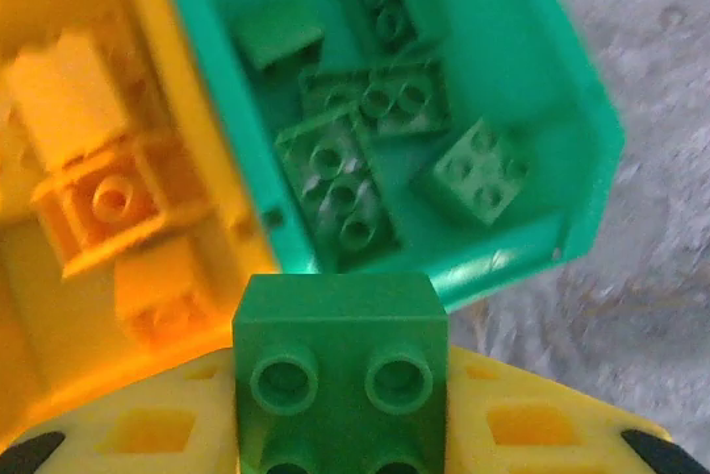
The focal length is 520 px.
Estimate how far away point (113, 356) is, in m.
0.216
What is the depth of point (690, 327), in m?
0.241
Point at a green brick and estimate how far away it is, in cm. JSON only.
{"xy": [341, 354], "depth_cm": 7.5}
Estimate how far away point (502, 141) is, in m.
0.204
